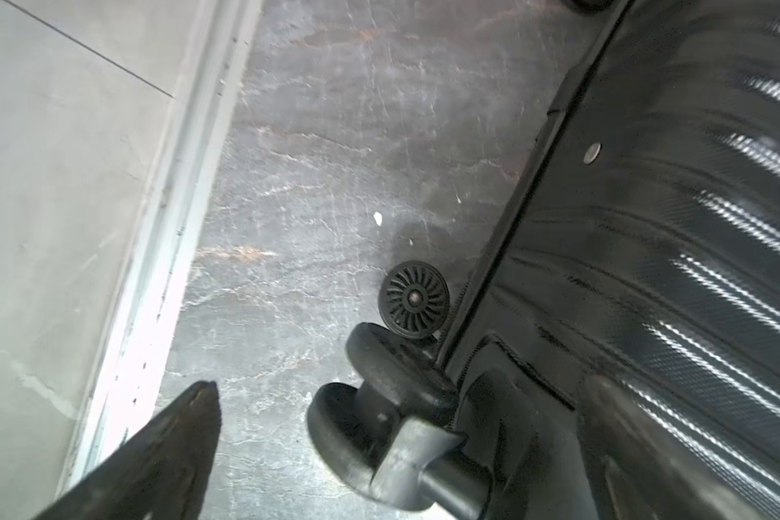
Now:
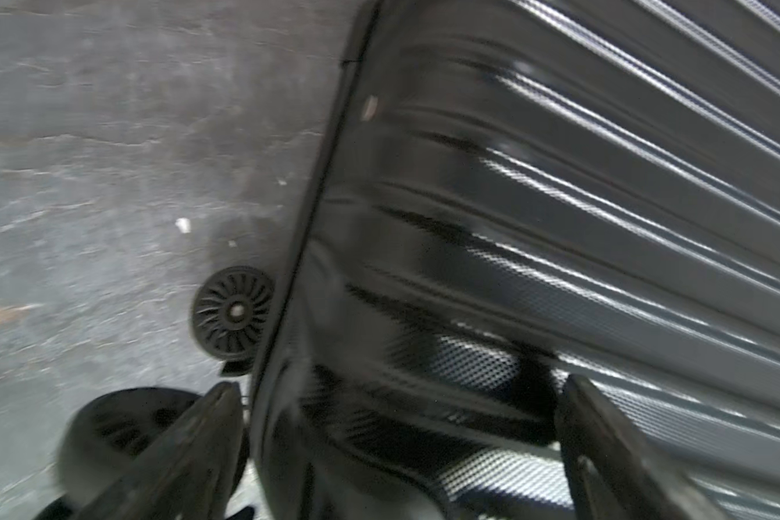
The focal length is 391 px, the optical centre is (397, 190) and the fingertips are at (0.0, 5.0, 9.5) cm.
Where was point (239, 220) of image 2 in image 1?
[419, 224]
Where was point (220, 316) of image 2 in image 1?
[402, 298]
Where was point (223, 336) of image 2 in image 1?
[402, 314]
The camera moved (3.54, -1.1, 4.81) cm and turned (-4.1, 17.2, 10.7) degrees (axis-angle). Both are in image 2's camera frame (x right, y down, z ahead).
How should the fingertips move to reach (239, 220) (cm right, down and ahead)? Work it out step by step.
Same point in image 1: (419, 224)
Lens distortion: small
With the camera's turn undone = (419, 224) rotated by (4.1, -17.2, -10.7) degrees = (304, 203)
Parallax in x = 304 - 239 = 65 px
Pixels from centre = 304 - 397 = -93 px
Depth = (focal length · move right - pixels from centre · move ahead) / parallax = (391 · 3.54 - (-93) · 4.81) / 65 = (1384.14 - (-447.33)) / 65 = 1831.47 / 65 = 28.2 cm
Right of the camera = (x - centre x) · depth / focal length = (239 - 397) · 28.2 / 391 = -11.4 cm
Down from the camera = (y - centre y) · depth / focal length = (220 - 190) · 28.2 / 391 = 2.2 cm
Offset = (right, down, depth) - fingertips = (-11.4, 2.2, 28.2) - (0.0, 5.0, 9.5) = (-11.4, -2.8, 18.7) cm
Between the fingers? no
